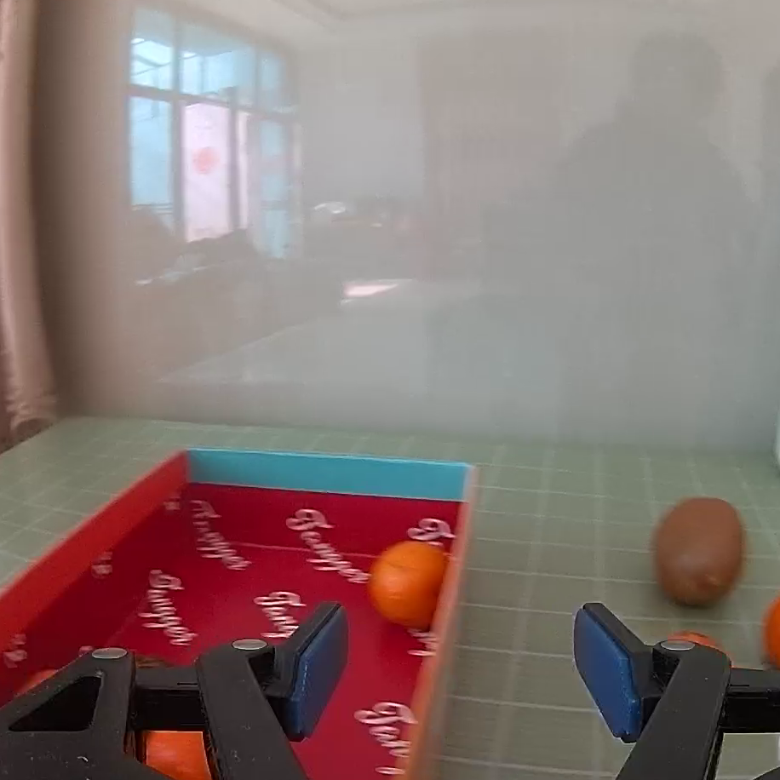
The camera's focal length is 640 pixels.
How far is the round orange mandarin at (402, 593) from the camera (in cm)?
27.5
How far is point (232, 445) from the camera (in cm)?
49.0
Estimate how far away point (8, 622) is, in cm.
18.8
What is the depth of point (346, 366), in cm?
54.8
